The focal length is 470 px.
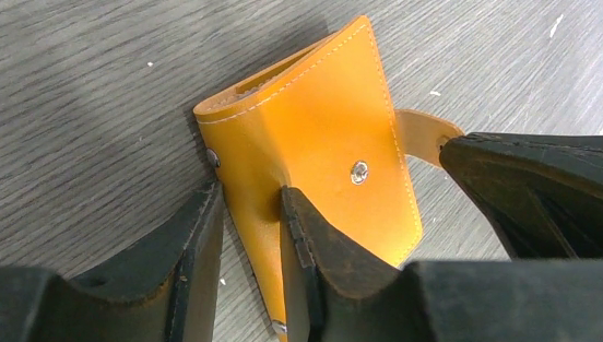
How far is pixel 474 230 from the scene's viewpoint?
311 millimetres

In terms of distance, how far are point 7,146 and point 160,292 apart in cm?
6.5

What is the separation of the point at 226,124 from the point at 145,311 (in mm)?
90

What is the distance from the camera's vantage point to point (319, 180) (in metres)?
0.161

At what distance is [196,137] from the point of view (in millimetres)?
141

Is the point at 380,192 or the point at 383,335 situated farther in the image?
the point at 380,192

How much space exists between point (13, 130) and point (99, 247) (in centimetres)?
4.0

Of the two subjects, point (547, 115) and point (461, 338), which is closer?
point (461, 338)

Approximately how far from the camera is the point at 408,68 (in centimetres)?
21.9

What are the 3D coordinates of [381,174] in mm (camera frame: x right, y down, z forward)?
(30, 1, 185)

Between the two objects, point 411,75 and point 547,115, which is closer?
point 411,75

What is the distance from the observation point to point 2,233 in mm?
107

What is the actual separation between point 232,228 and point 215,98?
0.151 feet

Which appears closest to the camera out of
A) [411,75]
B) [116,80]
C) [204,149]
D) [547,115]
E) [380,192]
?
[116,80]

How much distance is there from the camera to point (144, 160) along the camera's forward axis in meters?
0.130

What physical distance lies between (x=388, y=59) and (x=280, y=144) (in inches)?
3.42

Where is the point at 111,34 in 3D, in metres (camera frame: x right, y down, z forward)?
(-0.049, -0.035, 0.115)

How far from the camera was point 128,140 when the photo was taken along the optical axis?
0.125 meters

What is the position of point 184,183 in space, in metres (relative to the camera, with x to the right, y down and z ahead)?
(-0.036, 0.004, 0.142)

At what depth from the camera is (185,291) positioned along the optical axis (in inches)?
2.92

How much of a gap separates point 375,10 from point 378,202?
0.078 m

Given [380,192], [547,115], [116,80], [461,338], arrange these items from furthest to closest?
[547,115]
[380,192]
[116,80]
[461,338]

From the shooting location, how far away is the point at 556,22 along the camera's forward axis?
0.347 m
